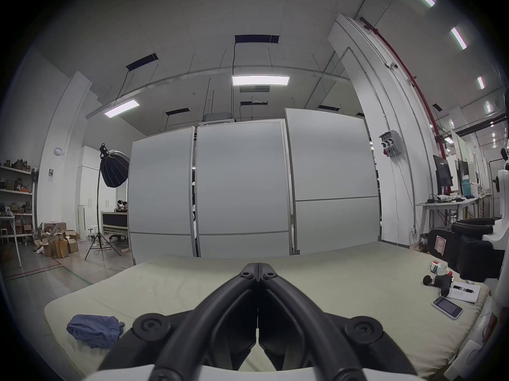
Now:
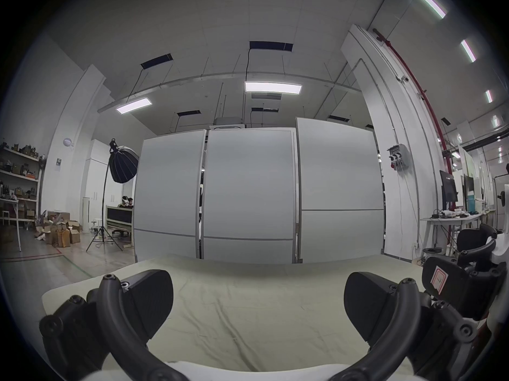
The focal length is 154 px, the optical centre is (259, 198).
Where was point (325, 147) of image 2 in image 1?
[316, 136]
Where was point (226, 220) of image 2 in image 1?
[220, 216]
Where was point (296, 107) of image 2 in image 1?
[286, 98]
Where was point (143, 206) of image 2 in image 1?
[137, 209]
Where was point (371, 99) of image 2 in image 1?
[360, 88]
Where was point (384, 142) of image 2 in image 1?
[375, 129]
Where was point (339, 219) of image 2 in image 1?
[334, 208]
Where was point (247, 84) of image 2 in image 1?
[234, 78]
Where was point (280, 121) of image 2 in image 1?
[269, 113]
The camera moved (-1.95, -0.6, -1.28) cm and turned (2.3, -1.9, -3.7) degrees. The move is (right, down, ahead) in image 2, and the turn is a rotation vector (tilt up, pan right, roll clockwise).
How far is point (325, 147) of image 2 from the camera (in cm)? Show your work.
In image 1: (316, 136)
Lens distortion: too large to triangulate
Depth ≈ 163.9 cm
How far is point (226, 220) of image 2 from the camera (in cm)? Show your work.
In image 1: (220, 216)
Lens distortion: small
Corrected for the turn = (220, 216) rotated by (-2.3, 1.9, 3.7) degrees = (224, 220)
Shift in x = 224 − 226 = -2 px, too small to triangulate
Depth ≈ 155.3 cm
